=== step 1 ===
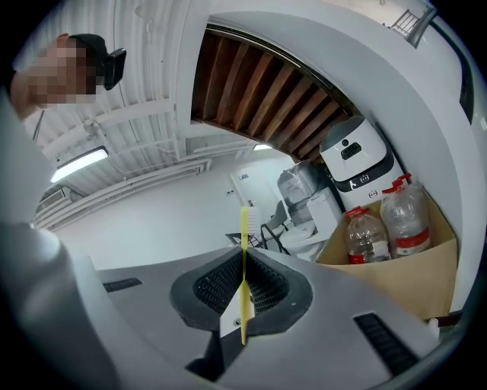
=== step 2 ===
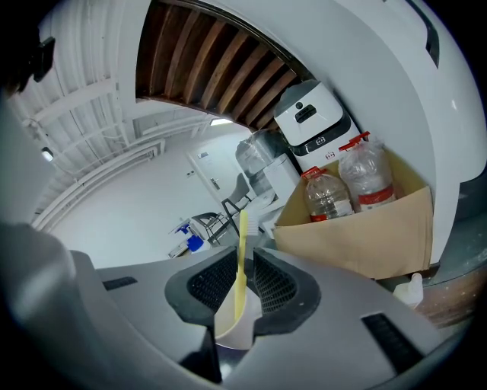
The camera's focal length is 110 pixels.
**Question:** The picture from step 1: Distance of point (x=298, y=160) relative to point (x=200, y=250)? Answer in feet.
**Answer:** Around 9.1 feet.

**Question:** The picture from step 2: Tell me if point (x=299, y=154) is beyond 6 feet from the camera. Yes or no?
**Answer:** No.

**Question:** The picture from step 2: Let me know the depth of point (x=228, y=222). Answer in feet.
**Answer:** Around 8.0 feet.

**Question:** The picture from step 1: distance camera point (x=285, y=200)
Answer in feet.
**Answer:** Around 4.9 feet.

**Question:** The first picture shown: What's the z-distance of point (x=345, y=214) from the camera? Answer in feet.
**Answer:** Around 1.8 feet.

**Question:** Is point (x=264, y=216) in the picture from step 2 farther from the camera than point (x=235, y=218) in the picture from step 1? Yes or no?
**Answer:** No.

